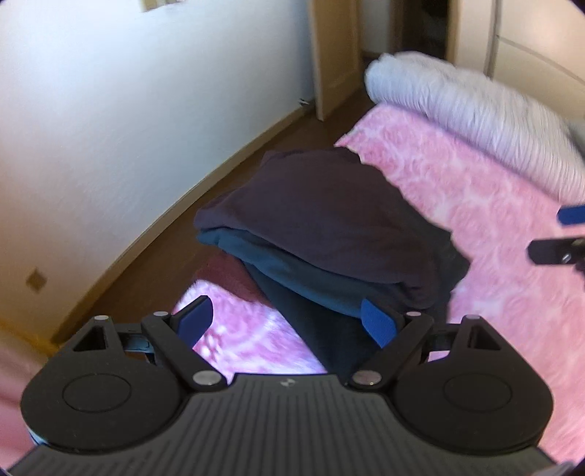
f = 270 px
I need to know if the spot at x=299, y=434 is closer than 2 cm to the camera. no
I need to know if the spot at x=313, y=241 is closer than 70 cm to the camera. yes
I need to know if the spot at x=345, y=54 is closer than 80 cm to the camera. no
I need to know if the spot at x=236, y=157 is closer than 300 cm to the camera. yes
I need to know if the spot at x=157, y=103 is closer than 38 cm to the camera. no
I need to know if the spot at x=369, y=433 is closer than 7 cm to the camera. yes
